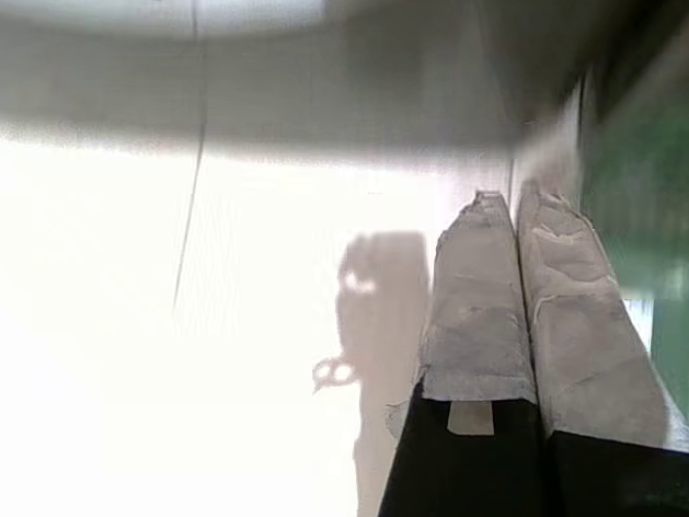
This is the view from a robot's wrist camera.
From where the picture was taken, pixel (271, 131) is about 70.0 cm away.
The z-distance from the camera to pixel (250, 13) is 48.5 cm.
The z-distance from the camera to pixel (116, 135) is 75.0 cm.
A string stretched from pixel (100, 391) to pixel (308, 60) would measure 42.3 cm.
